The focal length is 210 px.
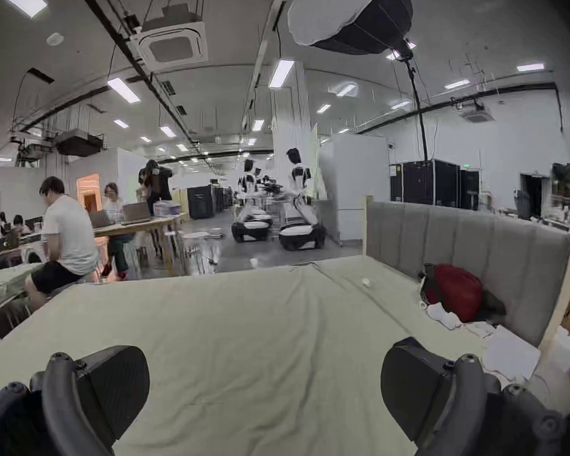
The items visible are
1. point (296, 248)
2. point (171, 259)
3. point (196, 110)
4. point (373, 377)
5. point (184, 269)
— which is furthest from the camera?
point (196, 110)

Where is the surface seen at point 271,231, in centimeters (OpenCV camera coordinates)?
(-26.6, 7.5, 415.7)

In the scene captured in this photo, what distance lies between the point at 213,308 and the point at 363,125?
8.69m

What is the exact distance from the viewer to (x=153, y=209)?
211.5 centimetres

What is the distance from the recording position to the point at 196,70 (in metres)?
4.81

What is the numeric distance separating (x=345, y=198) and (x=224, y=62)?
5.33m

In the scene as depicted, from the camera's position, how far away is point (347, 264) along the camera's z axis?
1.14 meters

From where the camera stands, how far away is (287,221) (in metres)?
3.93

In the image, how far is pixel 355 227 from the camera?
10.736 ft

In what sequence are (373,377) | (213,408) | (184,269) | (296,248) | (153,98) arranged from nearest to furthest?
(213,408), (373,377), (184,269), (296,248), (153,98)

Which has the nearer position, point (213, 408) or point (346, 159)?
point (213, 408)

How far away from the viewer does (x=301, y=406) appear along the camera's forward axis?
32.6 centimetres

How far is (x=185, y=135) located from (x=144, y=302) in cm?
803.8

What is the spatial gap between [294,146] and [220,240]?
3.52 meters

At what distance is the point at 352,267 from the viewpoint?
3.584ft

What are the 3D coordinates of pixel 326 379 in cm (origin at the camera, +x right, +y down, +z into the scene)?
(10.4, 34.9, 39.8)

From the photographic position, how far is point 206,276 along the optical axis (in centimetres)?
106.3

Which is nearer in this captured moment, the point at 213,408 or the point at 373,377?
the point at 213,408

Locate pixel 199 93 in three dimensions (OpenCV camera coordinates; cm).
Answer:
(-282.8, -474.0, 591.1)

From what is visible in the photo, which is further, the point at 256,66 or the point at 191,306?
the point at 256,66

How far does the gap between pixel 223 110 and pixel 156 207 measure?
262.24 inches

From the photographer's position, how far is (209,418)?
28.2 centimetres

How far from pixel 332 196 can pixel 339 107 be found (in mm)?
5679
